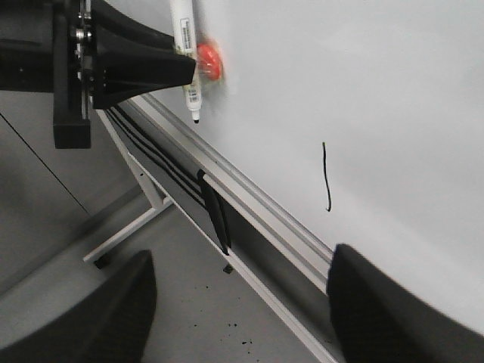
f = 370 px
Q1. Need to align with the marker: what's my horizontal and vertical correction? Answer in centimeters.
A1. 4.1 cm left and 7.7 cm up should do it.

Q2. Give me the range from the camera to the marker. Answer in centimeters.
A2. 25.3 cm or so.

